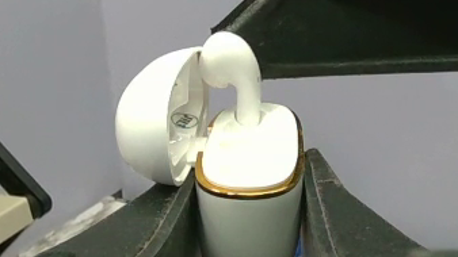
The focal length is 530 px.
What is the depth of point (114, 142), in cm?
95.1
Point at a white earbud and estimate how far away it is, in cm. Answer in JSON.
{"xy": [226, 58], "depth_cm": 13.2}
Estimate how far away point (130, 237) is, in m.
0.09
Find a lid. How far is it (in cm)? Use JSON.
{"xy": [160, 122], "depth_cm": 10.1}
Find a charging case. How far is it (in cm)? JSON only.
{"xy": [248, 167], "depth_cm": 10.8}
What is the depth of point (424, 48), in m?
0.16
